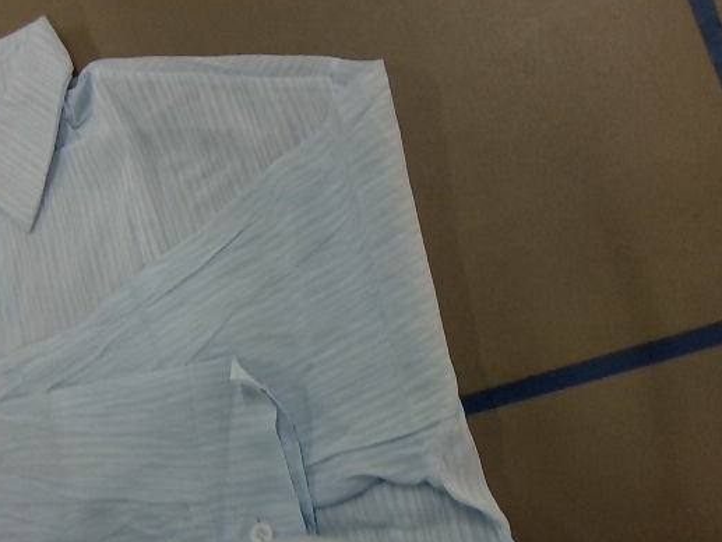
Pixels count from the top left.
Question: Kindly provide the distance between point [588, 345] and point [506, 436]. Answer in mm.
Answer: 57 mm

Question: Nearer to camera: point [193, 87], or point [714, 517]?
Answer: point [714, 517]

Question: Is point [680, 391] in front of point [84, 275], as seen from the camera? Reply YES or NO.
Answer: YES

Question: In this picture, how far from the camera is point [588, 345]? Answer in mm.
Answer: 301 mm

Question: Need depth of point [472, 527] from the camera. Answer in mm.
Answer: 300 mm

Question: How far from the camera would you say point [506, 436] is? Answer in mm.
Answer: 308 mm

Question: How far would I have to move to get from point [84, 275] to point [472, 527] in a straight line? Answer in mm.
Answer: 254 mm

